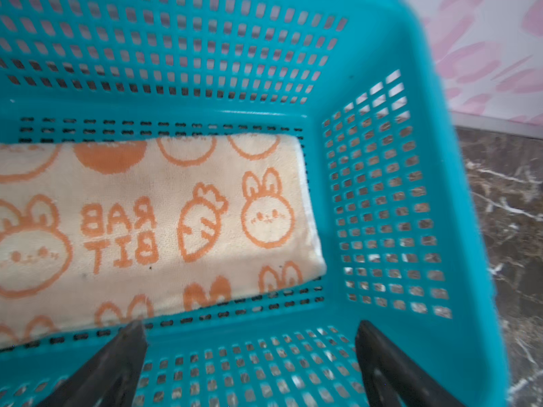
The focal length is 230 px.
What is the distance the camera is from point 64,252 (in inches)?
5.65

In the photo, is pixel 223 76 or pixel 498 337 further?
pixel 223 76

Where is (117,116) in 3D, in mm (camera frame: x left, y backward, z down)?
(136, -187, -71)

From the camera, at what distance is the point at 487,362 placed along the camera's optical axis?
5.39 inches

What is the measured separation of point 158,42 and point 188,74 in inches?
1.19

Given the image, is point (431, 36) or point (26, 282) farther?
point (431, 36)

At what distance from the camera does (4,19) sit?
12.4cm

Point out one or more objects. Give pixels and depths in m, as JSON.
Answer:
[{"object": "orange towel", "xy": [128, 226], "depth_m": 0.160}, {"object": "teal basket", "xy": [460, 211], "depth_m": 0.151}]

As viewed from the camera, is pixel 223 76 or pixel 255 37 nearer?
pixel 255 37

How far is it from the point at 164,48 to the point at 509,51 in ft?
1.141

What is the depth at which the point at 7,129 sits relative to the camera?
0.157 m

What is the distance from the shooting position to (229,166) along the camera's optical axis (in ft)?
0.635

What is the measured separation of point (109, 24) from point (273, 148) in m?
0.143

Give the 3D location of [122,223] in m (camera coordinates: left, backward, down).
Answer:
(0.111, -0.159, 0.014)

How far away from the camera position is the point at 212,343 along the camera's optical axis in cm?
17.1

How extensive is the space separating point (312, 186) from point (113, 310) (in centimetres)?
19.5

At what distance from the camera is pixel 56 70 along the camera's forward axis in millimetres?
157

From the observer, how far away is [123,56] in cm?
16.1
